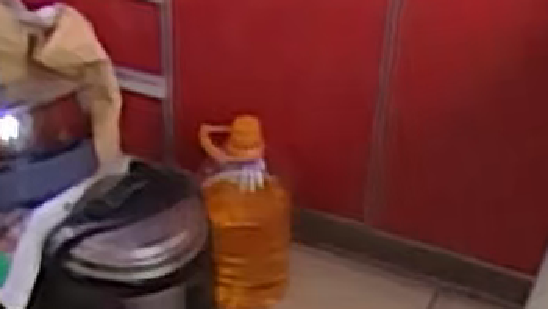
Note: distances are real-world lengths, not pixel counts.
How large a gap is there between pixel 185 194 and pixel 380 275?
1.485 feet

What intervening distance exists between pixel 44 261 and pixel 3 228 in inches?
2.86

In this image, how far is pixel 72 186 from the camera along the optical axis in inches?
67.64

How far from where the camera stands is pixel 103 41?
1840mm

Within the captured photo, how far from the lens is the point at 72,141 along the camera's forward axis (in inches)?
67.46

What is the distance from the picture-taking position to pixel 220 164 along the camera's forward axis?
178.7cm

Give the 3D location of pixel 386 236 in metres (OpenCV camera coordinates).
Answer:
(0.187, 0.137, 1.959)

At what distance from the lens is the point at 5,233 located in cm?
161.5

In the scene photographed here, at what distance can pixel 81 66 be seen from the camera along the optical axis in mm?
1831

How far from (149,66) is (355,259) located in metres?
0.488

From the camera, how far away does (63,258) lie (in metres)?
1.626

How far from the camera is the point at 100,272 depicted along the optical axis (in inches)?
64.27

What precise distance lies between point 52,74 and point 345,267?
1.930ft

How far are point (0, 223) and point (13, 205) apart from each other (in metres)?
0.091

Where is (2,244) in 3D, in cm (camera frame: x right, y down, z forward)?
(-37.6, 12.4, 161.3)

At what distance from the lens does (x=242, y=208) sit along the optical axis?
1813mm

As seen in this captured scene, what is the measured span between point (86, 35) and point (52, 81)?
0.341ft

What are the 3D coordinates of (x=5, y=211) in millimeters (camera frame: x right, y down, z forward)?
(-387, 82, 1681)
